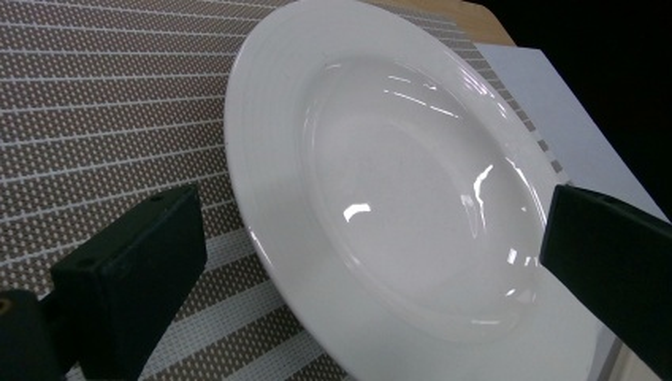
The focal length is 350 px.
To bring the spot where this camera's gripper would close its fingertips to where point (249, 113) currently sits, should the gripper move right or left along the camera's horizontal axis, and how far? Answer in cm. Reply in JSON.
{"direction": "left", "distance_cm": 4.0}

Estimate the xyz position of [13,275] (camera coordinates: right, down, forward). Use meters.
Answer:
(-0.091, 0.024, 0.096)

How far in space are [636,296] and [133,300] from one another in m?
0.10

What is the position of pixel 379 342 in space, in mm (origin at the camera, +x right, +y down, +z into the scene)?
(14, 49, 110)

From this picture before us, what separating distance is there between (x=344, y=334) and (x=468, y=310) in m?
0.08

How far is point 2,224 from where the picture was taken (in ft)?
0.33

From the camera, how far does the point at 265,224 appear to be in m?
0.10

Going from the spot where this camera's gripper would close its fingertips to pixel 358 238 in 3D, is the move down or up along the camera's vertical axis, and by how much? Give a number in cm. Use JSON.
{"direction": "down", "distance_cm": 2.0}

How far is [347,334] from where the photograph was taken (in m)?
0.10

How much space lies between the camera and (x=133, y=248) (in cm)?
6.1

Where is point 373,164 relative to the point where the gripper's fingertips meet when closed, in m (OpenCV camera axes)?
(0.010, -0.016, 0.075)

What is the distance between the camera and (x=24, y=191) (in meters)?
0.11

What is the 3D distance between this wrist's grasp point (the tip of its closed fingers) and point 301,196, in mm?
26

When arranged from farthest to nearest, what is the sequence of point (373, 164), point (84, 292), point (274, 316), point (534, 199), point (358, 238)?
point (534, 199), point (373, 164), point (358, 238), point (274, 316), point (84, 292)

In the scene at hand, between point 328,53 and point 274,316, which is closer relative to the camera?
point 274,316

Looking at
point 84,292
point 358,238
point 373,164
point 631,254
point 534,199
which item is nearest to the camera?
point 84,292

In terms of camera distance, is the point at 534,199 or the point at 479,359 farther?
the point at 534,199

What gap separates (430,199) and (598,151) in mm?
336

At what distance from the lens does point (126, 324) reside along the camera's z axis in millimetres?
59

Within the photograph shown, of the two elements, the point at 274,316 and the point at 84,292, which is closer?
the point at 84,292

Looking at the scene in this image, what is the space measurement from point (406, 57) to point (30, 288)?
8.00 inches

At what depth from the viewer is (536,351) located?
14.7cm

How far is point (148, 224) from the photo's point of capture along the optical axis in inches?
2.61

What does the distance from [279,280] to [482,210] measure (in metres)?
0.16

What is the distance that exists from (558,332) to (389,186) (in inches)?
4.15

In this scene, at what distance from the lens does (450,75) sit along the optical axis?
22.6 centimetres

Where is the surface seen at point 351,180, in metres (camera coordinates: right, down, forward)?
(0.007, -0.005, 0.172)
